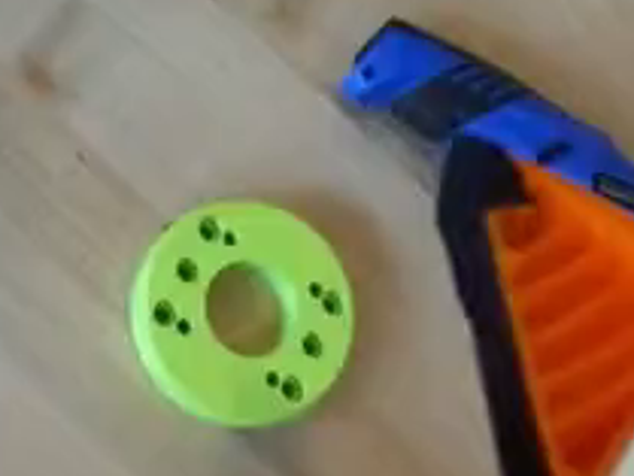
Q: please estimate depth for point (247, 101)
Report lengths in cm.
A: 48cm
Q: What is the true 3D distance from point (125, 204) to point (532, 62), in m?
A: 0.21m
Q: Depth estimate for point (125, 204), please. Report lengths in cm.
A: 45cm
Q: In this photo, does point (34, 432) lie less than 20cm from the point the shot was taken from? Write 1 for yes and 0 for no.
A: 0
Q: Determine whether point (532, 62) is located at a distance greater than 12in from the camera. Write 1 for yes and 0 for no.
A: 1
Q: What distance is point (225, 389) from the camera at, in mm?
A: 426mm
